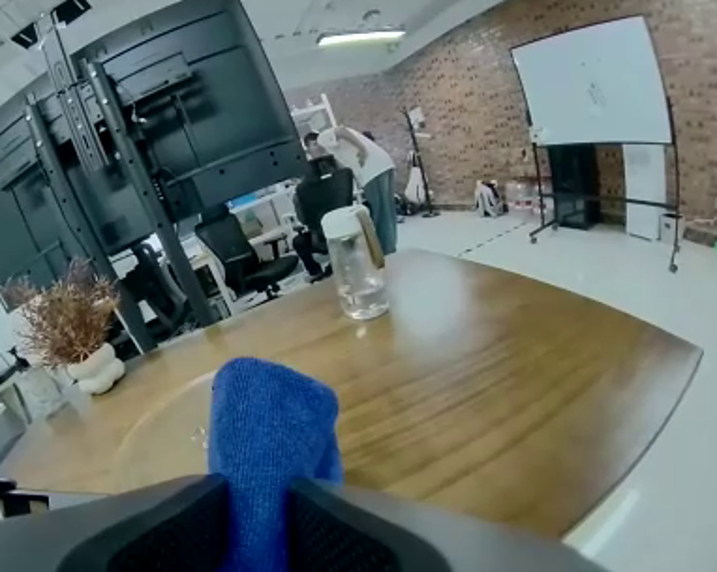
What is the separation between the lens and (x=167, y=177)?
2.191 ft

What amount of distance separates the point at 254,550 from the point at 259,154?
34.17 inches

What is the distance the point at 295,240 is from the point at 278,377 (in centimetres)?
260.0

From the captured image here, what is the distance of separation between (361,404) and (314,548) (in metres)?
0.208

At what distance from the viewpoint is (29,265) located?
0.516m

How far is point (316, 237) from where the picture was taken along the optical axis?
8.162ft

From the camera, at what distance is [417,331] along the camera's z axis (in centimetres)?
38.1

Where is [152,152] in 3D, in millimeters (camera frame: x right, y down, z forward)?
(-541, -409, 640)

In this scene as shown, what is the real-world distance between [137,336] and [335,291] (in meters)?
0.576

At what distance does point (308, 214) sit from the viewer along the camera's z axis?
2.435 metres

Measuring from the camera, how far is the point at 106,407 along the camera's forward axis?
33.0 centimetres

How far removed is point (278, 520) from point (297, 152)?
2.890 ft

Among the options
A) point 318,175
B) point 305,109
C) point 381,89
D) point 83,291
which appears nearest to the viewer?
point 83,291

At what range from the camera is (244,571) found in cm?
6.6

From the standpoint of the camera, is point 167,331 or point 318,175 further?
point 318,175

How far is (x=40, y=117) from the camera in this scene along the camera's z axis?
0.405m

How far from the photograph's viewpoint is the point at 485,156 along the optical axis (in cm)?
373.7

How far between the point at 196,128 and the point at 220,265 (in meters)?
1.655

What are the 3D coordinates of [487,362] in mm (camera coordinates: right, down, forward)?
(138, 75, 297)

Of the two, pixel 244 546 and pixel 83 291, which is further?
pixel 83 291

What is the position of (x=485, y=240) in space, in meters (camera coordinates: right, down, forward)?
(1.372, -0.498, 3.181)

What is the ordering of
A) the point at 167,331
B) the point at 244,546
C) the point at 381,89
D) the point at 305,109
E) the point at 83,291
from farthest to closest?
the point at 381,89, the point at 305,109, the point at 167,331, the point at 83,291, the point at 244,546

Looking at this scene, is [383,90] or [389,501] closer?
[389,501]
